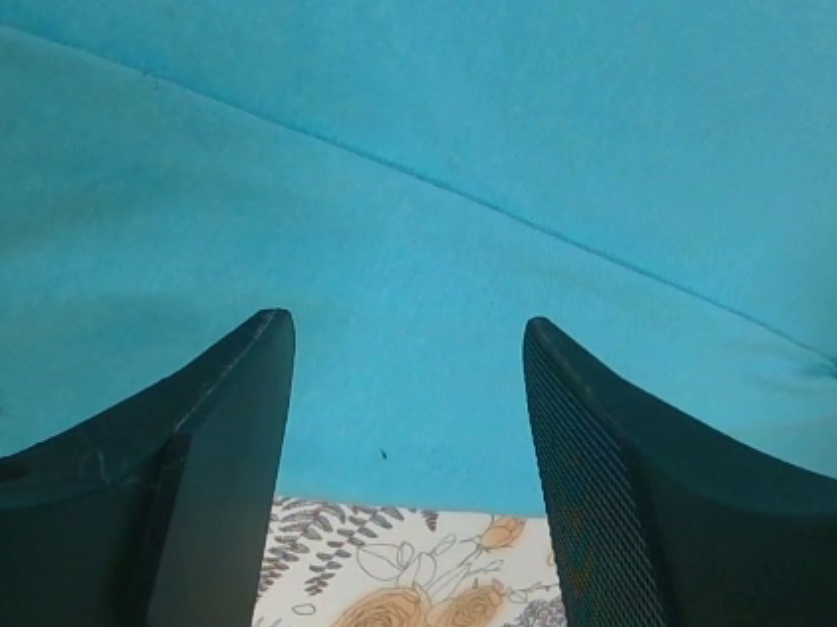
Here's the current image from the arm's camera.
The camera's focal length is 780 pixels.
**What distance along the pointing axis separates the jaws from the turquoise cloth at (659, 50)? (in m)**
0.103

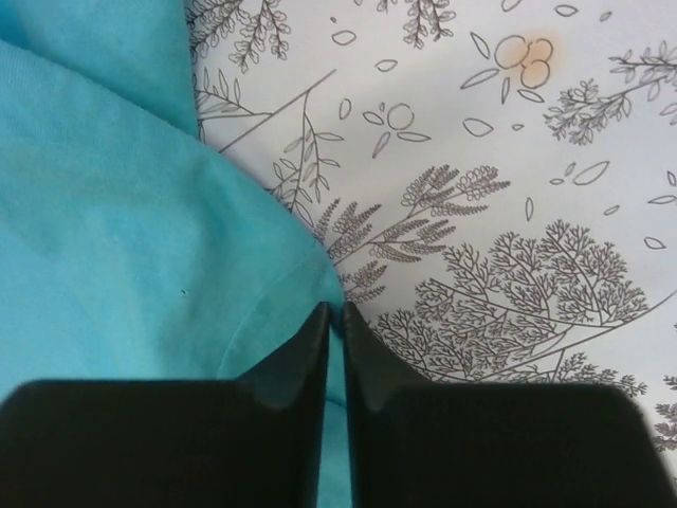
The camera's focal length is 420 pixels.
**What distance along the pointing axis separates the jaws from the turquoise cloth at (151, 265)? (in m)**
0.007

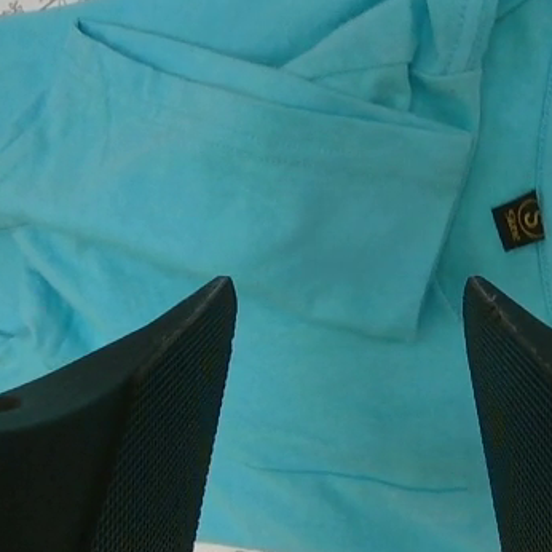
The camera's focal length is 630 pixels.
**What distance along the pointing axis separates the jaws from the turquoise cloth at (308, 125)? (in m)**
0.091

